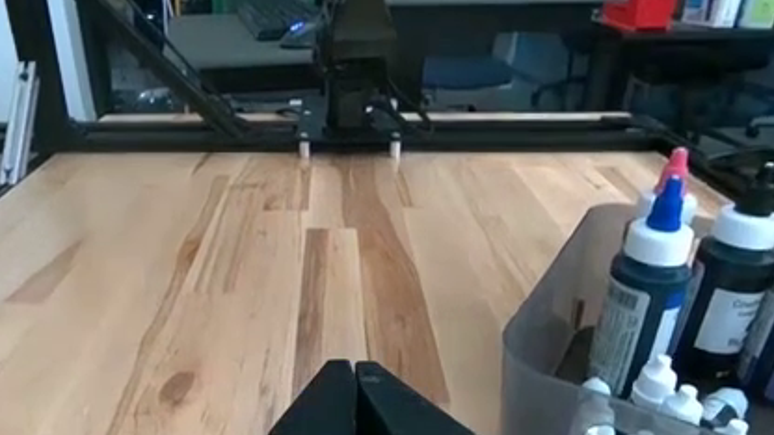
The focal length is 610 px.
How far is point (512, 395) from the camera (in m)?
0.254
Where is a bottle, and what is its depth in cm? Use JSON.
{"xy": [648, 272], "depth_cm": 28.2}
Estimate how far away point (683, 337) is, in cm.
33.1
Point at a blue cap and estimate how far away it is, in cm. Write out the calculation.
Position in the image: (665, 220)
Endpoints: (662, 231), (668, 179)
Span in pixels = sqrt((668 - 662)**2 + (231 - 179)**2) = 52 px
Real span ~ 2.4 cm
Distance = focal length * real span / span in pixels = 610 * 2.4 / 52 = 28.2 cm
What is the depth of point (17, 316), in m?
0.417
